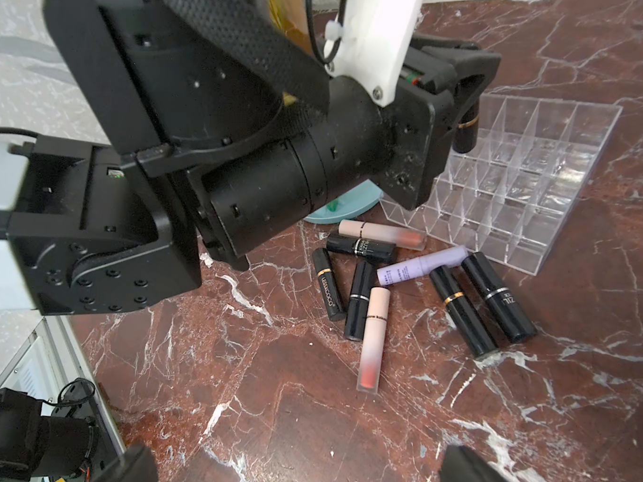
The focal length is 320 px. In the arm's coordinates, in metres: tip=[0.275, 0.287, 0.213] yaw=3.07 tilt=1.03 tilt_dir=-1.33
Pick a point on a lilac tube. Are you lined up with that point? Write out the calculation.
Lilac tube: pixel (416, 267)
Spot straight below the gripper: (416, 460)
Error right in the image ≈ 0.027 m
Error up in the image ≈ 0.151 m
Image right, in the arm's axes = (cos(yaw), sin(yaw)) = (cos(3.07), sin(3.07)) = (-0.997, 0.072)
Image up, in the arm's axes = (-sin(yaw), cos(yaw)) = (-0.072, -0.997)
Move = error right × image right + error up × image up = 0.027 × (-0.997, 0.072) + 0.151 × (-0.072, -0.997) = (-0.038, -0.149) m
Target = tip + move = (0.275, 0.287) + (-0.038, -0.149) = (0.237, 0.138) m
Length of the move = √((-0.038)² + (-0.149)²) = 0.154 m
Lined up (within 0.02 m)? 0.154 ≥ 0.02, so no
